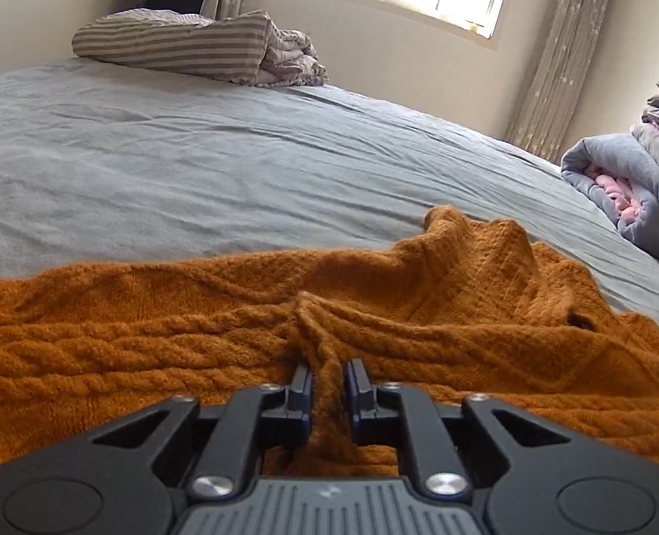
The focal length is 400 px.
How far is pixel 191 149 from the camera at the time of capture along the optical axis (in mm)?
373

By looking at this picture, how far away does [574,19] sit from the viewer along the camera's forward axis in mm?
1546

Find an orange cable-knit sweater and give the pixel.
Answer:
(122, 337)

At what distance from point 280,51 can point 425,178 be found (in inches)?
22.60

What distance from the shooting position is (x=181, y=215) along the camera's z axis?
25.3 cm

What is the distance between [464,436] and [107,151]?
37.1 centimetres

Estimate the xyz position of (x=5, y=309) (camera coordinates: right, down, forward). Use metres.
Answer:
(-0.143, 0.017, 0.131)

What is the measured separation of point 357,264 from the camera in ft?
0.719

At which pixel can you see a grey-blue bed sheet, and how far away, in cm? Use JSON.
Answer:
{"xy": [173, 174], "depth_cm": 31.3}

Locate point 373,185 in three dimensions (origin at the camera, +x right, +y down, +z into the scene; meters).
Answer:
(0.046, -0.086, 0.408)

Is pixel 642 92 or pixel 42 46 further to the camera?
pixel 642 92

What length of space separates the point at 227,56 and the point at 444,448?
83.6cm

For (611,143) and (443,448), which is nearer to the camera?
(443,448)

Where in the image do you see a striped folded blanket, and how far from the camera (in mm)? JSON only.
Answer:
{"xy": [184, 43], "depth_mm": 700}

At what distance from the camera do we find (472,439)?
8.1 centimetres

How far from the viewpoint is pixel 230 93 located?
67.8 centimetres

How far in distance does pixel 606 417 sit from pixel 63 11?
199.6 centimetres

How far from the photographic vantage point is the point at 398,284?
220 millimetres

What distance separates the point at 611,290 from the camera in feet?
1.246
